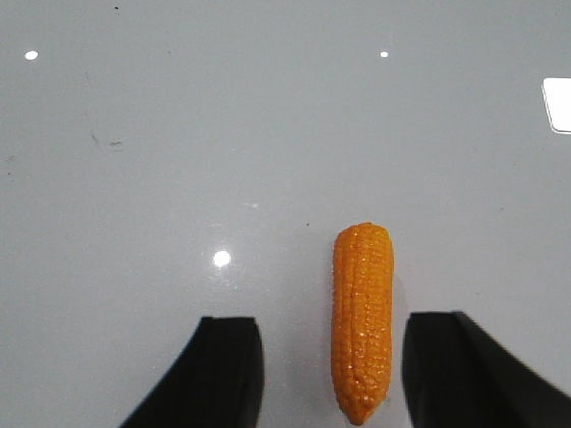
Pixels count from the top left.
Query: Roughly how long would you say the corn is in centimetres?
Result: 13.4 cm.
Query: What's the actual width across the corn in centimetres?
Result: 3.8 cm.
